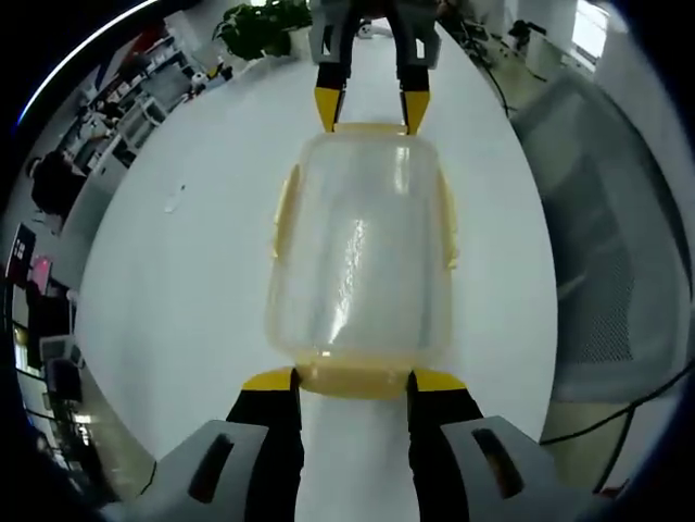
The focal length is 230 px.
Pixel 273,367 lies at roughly 20.5 centimeters from the camera.
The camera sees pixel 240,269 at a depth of 25.1 centimeters.
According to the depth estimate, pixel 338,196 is 17.3 centimeters from the camera.
